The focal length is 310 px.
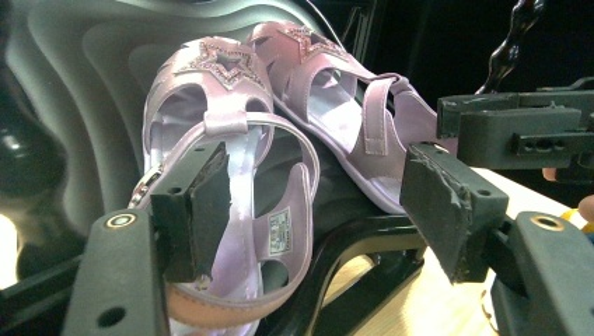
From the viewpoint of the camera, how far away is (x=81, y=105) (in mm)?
169

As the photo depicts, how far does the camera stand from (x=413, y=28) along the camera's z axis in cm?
127.9

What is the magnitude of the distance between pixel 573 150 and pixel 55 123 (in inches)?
9.32

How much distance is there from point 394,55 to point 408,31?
11.5 centimetres

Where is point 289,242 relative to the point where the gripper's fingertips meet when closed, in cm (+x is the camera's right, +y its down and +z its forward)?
(-0.8, 3.6, 1.9)

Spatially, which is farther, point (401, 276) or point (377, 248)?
point (401, 276)

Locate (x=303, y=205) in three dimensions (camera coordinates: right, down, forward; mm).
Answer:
(3, 15, 125)

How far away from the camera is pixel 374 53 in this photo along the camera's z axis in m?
1.418

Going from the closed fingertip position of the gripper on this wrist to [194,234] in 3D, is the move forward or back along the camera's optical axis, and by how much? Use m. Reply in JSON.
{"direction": "back", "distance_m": 0.034}

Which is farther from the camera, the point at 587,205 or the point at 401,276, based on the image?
the point at 401,276

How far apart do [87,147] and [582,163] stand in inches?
8.79

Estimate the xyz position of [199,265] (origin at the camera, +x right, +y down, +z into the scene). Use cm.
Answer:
(-2.5, 2.5, 7.8)

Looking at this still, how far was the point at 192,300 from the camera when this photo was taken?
7.8 centimetres

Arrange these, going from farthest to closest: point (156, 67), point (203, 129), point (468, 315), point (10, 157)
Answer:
point (468, 315), point (156, 67), point (10, 157), point (203, 129)

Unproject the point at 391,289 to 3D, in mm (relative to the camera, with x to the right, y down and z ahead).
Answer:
(84, 107, 268)

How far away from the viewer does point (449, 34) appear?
47.05 inches

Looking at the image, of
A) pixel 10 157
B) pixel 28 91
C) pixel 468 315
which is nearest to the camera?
pixel 10 157

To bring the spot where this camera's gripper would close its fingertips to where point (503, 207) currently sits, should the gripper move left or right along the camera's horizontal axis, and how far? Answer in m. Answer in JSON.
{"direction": "right", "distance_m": 0.044}

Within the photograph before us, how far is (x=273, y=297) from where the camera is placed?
0.340ft

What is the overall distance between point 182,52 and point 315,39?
0.091 m

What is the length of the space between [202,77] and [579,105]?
190mm

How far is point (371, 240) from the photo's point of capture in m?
0.186

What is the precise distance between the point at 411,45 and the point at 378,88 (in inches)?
51.73

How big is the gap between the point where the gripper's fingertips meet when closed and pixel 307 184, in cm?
2.1

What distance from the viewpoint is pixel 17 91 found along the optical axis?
0.520ft

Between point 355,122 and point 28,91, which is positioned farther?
point 355,122

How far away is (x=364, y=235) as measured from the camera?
0.183 m
